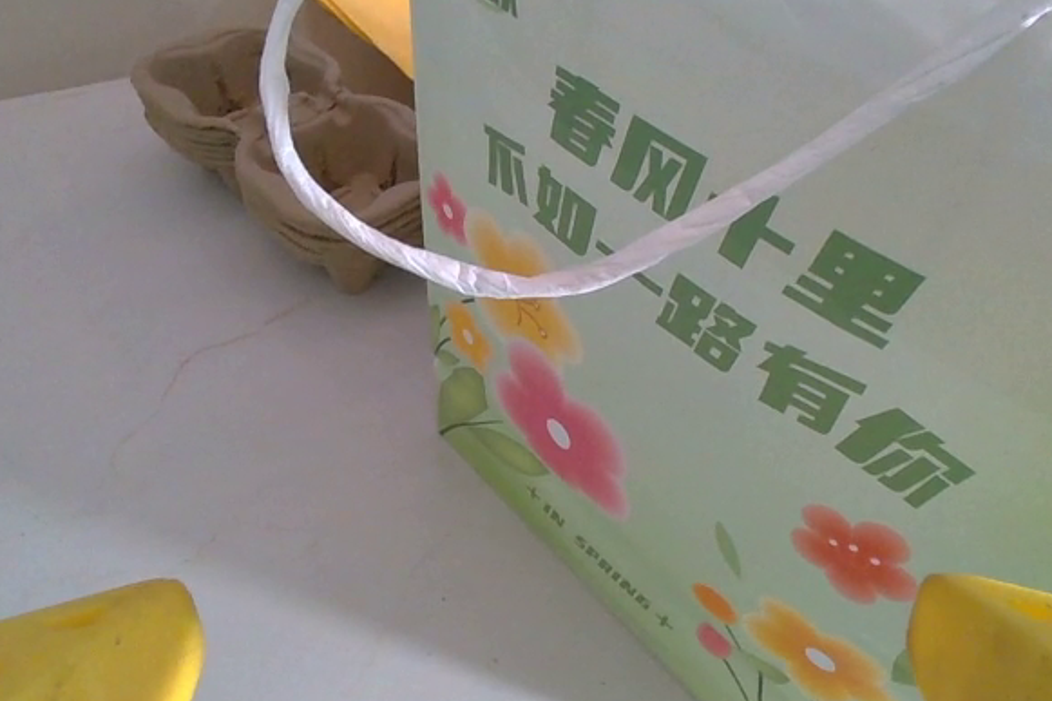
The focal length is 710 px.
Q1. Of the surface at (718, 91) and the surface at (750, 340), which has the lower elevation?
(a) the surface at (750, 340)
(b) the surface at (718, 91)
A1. (a) the surface at (750, 340)

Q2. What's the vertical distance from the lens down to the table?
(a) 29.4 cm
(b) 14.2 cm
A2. (a) 29.4 cm

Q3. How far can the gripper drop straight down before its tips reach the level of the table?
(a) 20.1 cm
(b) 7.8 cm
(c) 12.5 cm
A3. (a) 20.1 cm

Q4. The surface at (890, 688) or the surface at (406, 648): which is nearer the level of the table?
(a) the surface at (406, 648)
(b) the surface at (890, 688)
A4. (a) the surface at (406, 648)

